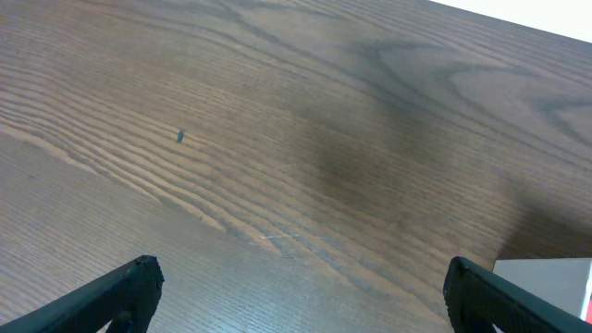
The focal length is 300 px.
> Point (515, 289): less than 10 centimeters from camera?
yes
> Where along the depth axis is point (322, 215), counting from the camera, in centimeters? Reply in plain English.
The camera is separated from point (322, 215) by 29.8 centimeters.
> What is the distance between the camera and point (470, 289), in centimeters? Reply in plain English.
Point (470, 289) sits 8.3 centimeters from the camera.
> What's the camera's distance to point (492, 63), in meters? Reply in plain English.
Point (492, 63) has a depth from the camera of 0.342 meters.
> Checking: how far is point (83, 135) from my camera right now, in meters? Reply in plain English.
Along the camera's viewing axis, point (83, 135) is 0.337 meters out.
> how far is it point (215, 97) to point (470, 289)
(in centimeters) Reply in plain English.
The actual distance between point (215, 97) and point (470, 289) is close to 31.9 centimeters.
